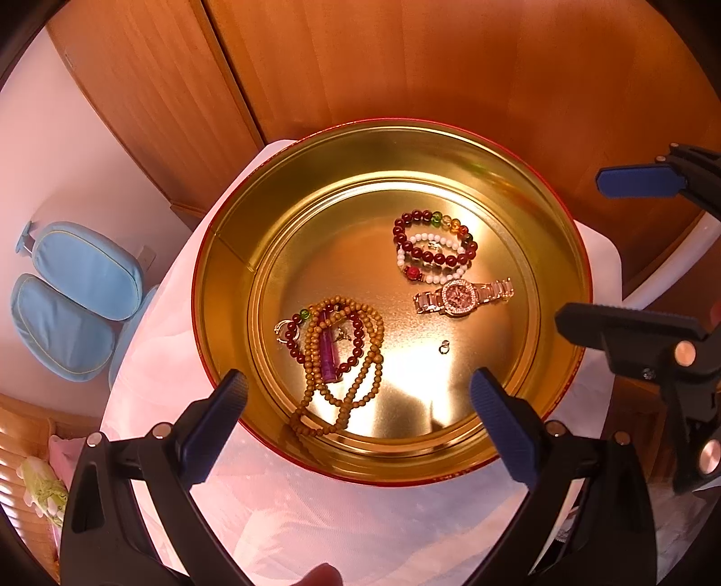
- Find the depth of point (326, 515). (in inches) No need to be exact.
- About 7 in.
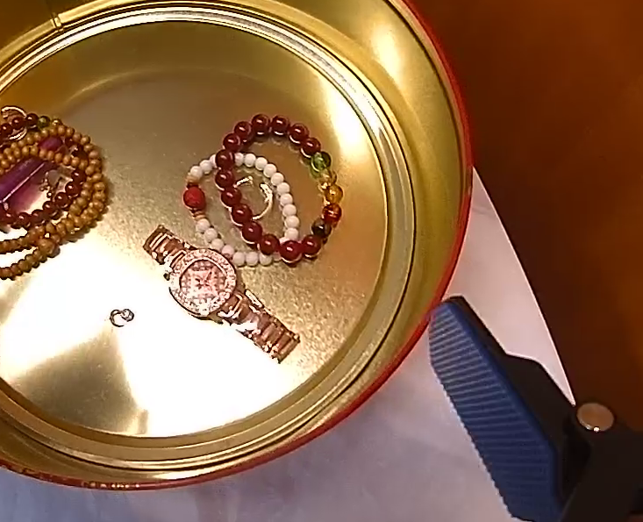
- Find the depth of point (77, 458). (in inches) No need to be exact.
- About 8 in.
